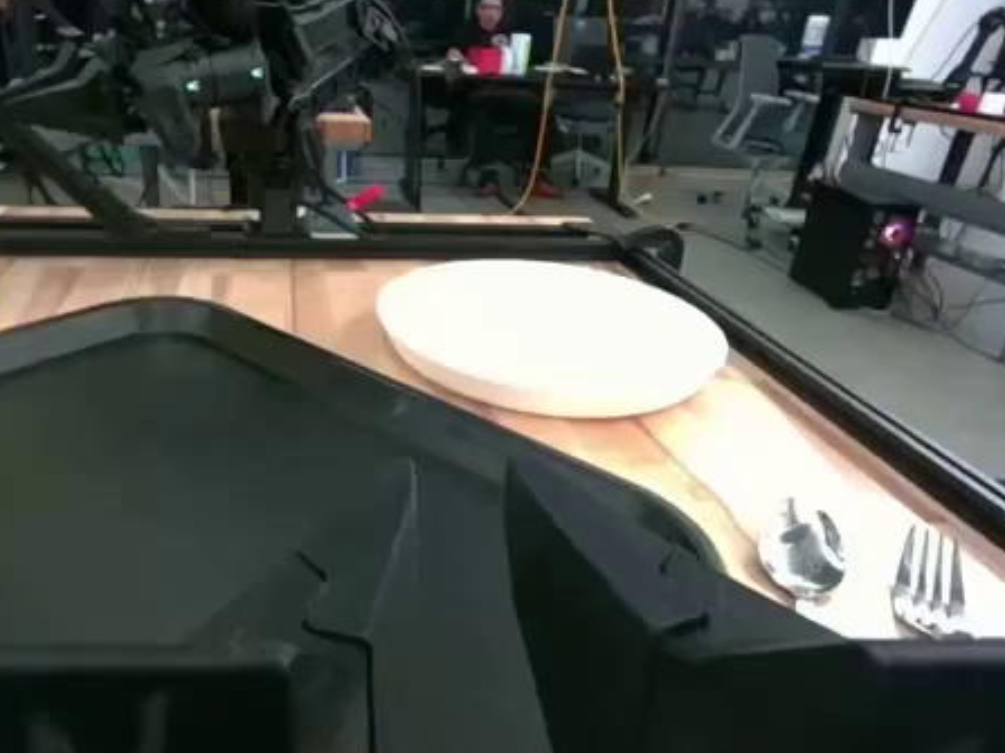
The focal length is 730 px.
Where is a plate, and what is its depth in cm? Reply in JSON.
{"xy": [556, 340], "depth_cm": 57.5}
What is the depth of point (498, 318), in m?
0.612
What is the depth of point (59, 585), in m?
0.315
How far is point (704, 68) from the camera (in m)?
4.366
